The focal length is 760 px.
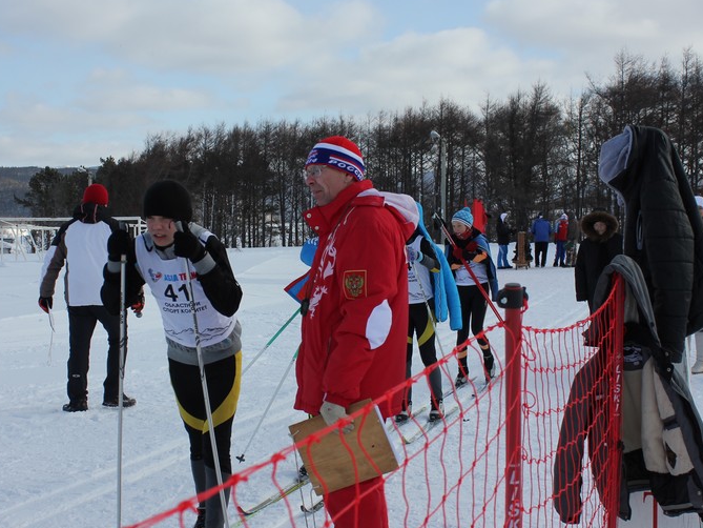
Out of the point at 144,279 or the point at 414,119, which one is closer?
the point at 144,279

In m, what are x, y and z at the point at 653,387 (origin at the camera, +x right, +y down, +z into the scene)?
(1.17, 0.48, 3.04)

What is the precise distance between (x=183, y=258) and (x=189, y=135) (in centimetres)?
5254

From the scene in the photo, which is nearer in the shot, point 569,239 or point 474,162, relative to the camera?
point 569,239

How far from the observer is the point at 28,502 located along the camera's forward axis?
4419 mm

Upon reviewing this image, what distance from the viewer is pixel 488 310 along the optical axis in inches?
415

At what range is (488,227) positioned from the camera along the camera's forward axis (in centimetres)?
4142

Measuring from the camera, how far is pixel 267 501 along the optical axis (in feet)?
14.5

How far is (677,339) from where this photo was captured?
3041 millimetres

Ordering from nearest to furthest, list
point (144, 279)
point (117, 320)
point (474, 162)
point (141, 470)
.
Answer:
point (144, 279)
point (141, 470)
point (117, 320)
point (474, 162)

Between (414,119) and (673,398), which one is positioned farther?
(414,119)

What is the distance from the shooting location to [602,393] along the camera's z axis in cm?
313

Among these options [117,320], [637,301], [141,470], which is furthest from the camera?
[117,320]

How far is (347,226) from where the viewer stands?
2969mm

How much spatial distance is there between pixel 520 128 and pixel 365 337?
1736 inches

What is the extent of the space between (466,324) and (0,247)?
69.5 ft

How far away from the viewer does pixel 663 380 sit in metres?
3.00

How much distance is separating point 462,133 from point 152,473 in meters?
45.5

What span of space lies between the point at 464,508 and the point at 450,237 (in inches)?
121

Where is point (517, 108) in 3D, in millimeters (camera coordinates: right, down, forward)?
(9659, -9052, 45433)

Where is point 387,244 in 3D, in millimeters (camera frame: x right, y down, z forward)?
(133, -73, 2903)

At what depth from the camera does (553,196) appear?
4420 centimetres

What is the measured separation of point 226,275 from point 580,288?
5.13m
